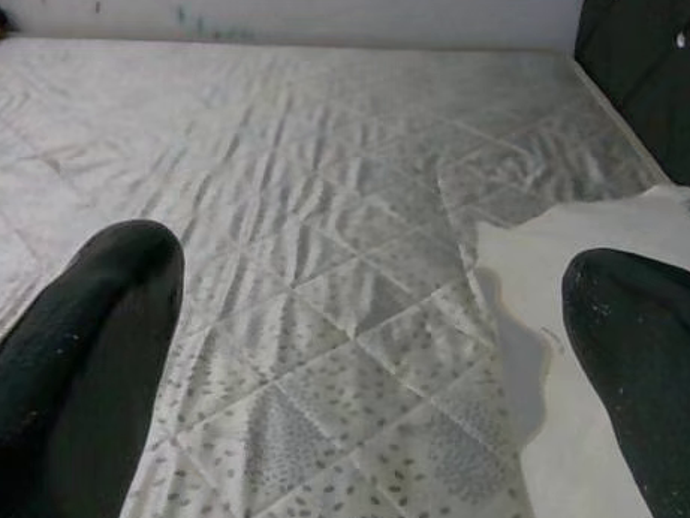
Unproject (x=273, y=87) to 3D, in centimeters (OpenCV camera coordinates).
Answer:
(-13.2, -31.5, 109.6)

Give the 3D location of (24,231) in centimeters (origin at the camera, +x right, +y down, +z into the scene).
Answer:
(-39.2, -3.4, 73.6)

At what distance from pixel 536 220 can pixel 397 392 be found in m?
0.22

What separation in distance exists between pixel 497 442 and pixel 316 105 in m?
0.69

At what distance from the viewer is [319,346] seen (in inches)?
23.47

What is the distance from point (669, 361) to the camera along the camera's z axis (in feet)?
0.25

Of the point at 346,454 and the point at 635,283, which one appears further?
the point at 346,454

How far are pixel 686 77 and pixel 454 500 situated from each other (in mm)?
672

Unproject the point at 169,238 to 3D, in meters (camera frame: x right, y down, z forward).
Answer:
(-0.028, -0.003, 0.096)

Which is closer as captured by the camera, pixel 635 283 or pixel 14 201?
pixel 635 283

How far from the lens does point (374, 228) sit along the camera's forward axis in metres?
0.75

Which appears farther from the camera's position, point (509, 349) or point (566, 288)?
point (509, 349)

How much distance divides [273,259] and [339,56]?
684 mm

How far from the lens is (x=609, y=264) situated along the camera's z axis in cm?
9.3

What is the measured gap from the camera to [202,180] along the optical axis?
0.84 meters

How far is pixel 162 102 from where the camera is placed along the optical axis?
1.04m

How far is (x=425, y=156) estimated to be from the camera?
0.90m

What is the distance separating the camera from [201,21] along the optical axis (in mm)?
1292

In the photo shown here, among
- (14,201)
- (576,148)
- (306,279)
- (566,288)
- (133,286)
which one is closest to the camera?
(133,286)

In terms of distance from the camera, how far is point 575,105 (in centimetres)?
104.0

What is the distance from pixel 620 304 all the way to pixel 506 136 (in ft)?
3.00

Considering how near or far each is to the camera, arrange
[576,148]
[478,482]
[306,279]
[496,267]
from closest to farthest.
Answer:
[478,482] < [496,267] < [306,279] < [576,148]

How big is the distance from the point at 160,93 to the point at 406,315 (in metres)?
0.69
